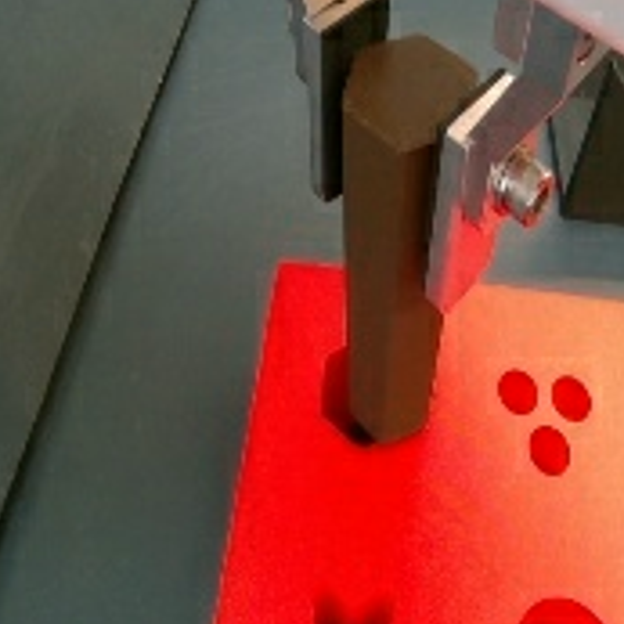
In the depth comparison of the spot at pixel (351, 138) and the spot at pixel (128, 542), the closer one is the spot at pixel (351, 138).
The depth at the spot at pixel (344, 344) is 218 mm.
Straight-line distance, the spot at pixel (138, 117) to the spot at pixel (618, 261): 281 mm.
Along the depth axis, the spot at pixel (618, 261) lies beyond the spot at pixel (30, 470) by 45 mm.
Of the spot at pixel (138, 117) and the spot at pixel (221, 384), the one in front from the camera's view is the spot at pixel (221, 384).
